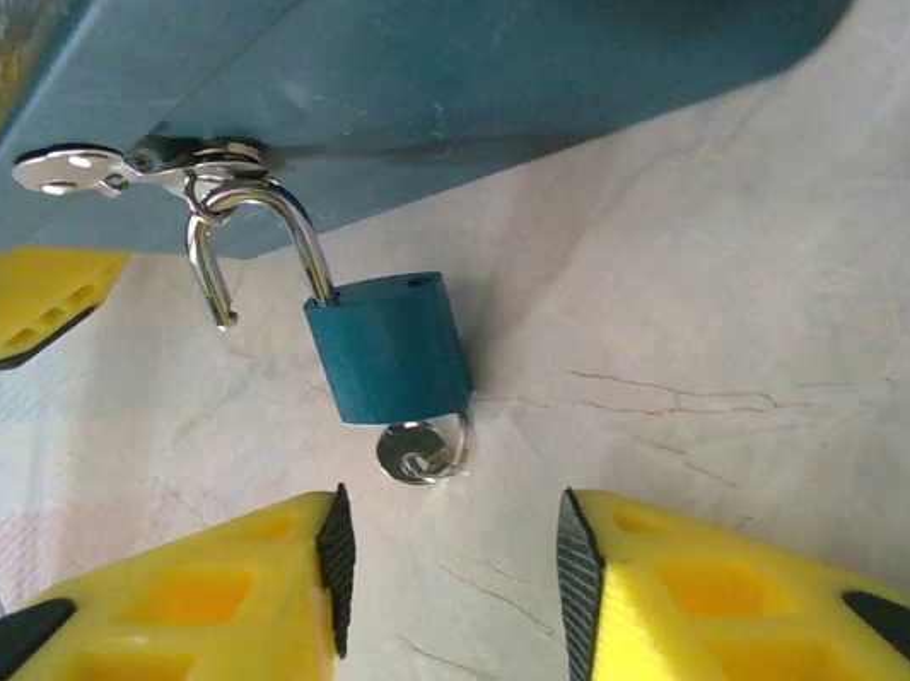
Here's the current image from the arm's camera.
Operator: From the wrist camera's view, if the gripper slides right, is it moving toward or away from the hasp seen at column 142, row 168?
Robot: away from
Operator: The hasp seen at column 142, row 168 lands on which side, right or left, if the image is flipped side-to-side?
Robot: right
